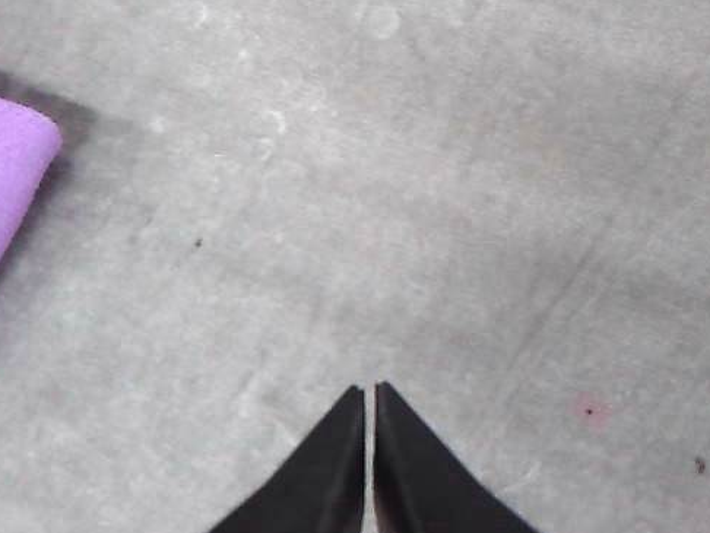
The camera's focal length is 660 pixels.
Depth to the spot at pixel (15, 412), please.
A) 0.170 m
B) 0.260 m
B
Depth estimate for the spot at pixel (183, 165), please.
A) 0.270 m
B) 0.523 m
A
Say the depth of the spot at pixel (289, 419).
A) 0.119 m
B) 0.241 m
B
What's the range from the camera to the spot at pixel (211, 72)?
A) 0.278 m
B) 0.557 m
C) 1.116 m
A
From this vantage point, how far off is the spot at pixel (411, 468)?
A) 0.278 m
B) 0.092 m
C) 0.160 m
D) 0.483 m
B
Need depth of the spot at pixel (653, 354) from the camera.
A) 0.224 m
B) 0.047 m
C) 0.102 m
A
